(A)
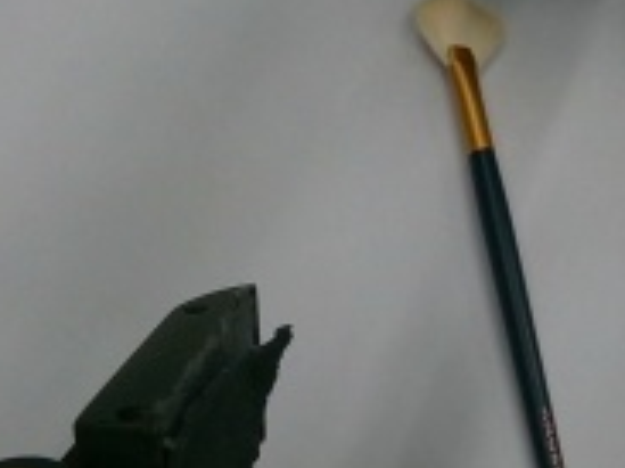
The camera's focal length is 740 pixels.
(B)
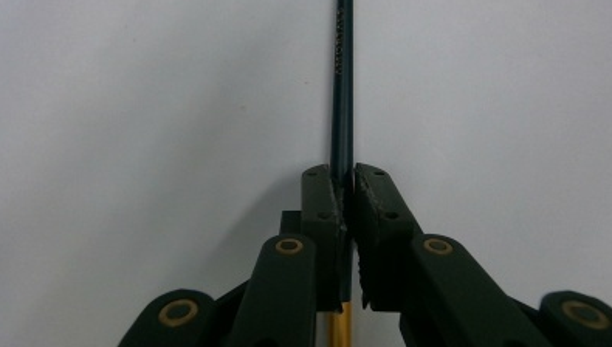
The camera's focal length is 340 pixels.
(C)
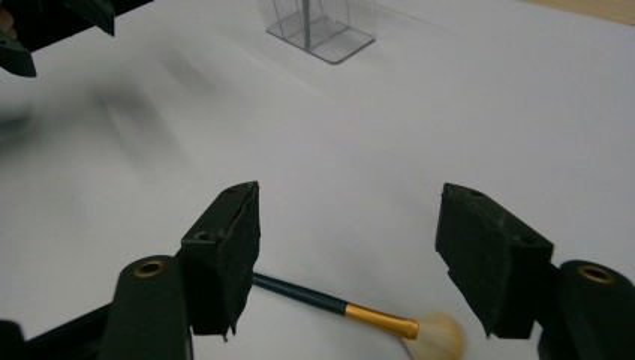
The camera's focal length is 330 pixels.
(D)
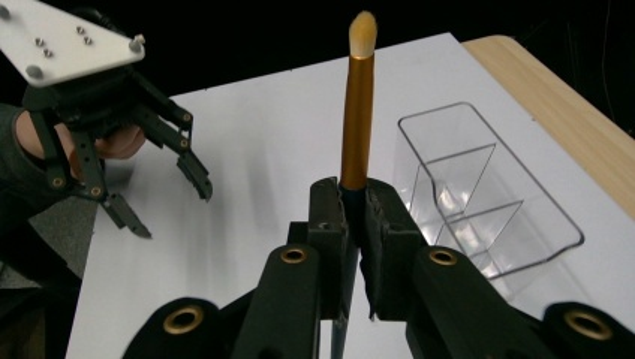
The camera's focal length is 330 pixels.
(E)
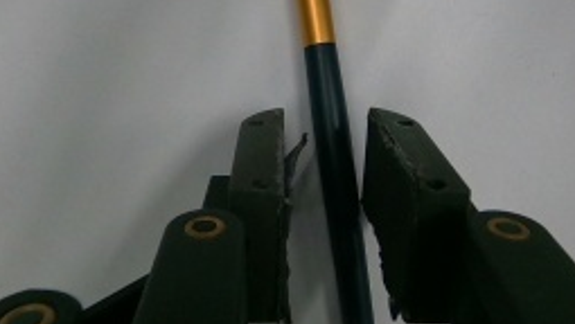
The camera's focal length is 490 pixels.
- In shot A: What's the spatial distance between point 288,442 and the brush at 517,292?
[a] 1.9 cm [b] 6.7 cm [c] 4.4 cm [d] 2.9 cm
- [b] 6.7 cm
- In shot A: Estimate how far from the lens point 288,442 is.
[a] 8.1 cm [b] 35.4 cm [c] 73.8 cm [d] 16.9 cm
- [d] 16.9 cm
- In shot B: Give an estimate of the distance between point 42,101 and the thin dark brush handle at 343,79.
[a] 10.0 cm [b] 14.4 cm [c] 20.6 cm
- [a] 10.0 cm
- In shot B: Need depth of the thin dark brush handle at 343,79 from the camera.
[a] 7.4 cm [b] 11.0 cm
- [b] 11.0 cm
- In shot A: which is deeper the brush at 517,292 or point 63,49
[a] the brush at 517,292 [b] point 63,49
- [b] point 63,49
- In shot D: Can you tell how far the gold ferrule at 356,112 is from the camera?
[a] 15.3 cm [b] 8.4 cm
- [b] 8.4 cm
